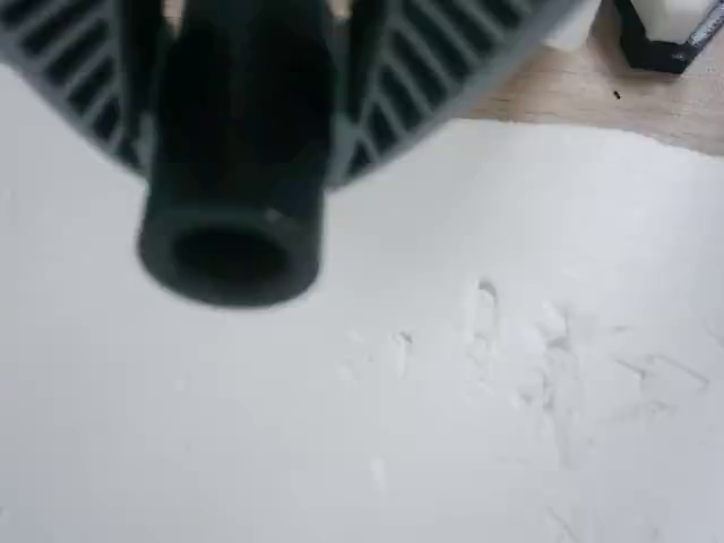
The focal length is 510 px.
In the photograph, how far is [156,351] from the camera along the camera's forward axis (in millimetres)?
238

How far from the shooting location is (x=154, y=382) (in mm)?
241

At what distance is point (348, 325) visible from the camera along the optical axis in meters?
0.24

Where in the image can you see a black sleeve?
(232, 180)

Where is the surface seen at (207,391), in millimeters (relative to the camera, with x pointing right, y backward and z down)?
(-70, -243, 61)

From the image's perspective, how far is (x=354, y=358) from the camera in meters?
0.24

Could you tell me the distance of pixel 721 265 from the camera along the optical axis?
24.5 centimetres

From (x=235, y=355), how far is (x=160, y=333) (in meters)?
0.04

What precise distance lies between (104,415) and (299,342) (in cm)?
9.8

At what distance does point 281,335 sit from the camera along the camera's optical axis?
0.787ft

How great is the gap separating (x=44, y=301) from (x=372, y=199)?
0.505 ft

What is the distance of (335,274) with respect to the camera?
0.24 meters

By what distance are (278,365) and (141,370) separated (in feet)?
0.21

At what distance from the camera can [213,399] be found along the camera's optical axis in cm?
24.4

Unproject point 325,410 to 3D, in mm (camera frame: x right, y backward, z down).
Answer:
(-15, -248, 71)
